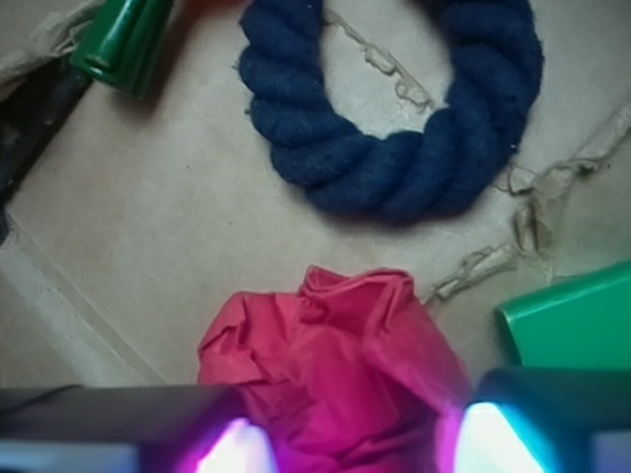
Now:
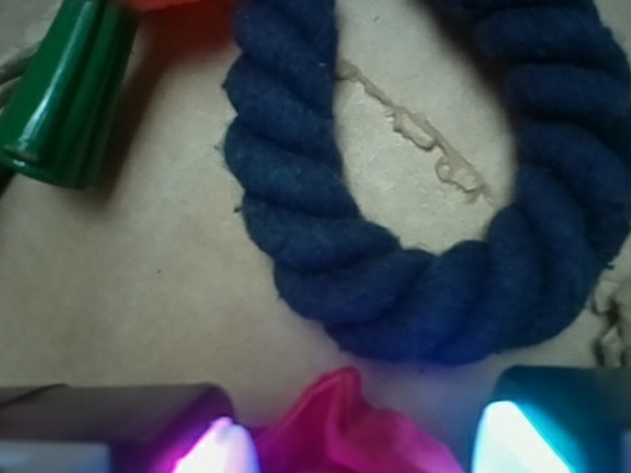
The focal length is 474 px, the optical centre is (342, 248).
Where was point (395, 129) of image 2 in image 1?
[366, 60]
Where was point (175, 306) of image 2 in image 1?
[198, 191]
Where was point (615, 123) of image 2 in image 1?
[512, 40]
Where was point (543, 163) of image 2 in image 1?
[464, 74]
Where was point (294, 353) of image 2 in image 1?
[285, 225]
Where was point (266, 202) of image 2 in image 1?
[266, 99]
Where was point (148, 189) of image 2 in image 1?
[182, 105]
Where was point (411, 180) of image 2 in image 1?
[376, 97]
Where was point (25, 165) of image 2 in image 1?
[99, 71]
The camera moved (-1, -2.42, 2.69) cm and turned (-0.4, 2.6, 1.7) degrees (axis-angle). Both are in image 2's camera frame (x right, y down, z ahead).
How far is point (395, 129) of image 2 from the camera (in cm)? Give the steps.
Same point in image 1: (366, 60)
Lens distortion: small
Corrected for the turn = (366, 60) rotated by (0.4, -2.6, -1.7) degrees = (339, 56)
Shift in y = 56 − 129 = -73 px
Pixels from centre = 56 − 248 = -192 px
Depth = (focal length × move down − pixels from centre × move ahead) / shift = (474 × (-2.42) − (-192) × 2.69) / (-73) = (-1147.08 − (-516.48)) / (-73) = -630.6 / (-73) = 8.6 cm
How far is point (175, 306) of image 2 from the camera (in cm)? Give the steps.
Same point in image 1: (198, 191)
Lens distortion: small
Corrected for the turn = (198, 191) rotated by (0.4, -2.6, -1.7) degrees = (172, 191)
Shift in y = 191 − 306 = -115 px
Pixels from centre = 191 − 248 = -57 px
Depth = (focal length × move down − pixels from centre × move ahead) / shift = (474 × (-2.42) − (-57) × 2.69) / (-115) = (-1147.08 − (-153.33)) / (-115) = -993.75 / (-115) = 8.6 cm
